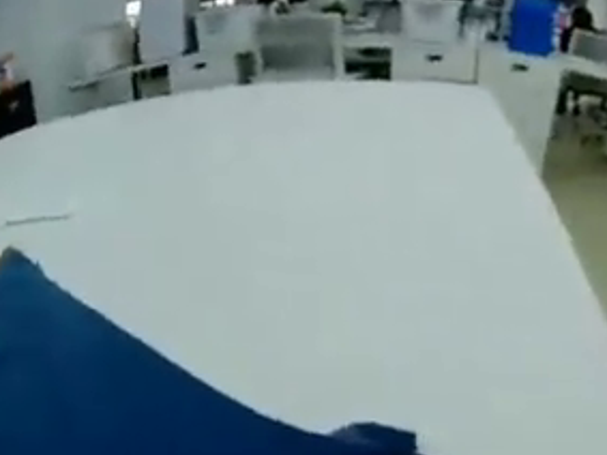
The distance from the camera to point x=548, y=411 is 16.5 centimeters.
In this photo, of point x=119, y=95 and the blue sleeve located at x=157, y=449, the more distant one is point x=119, y=95.
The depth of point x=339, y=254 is 30.2 centimeters.
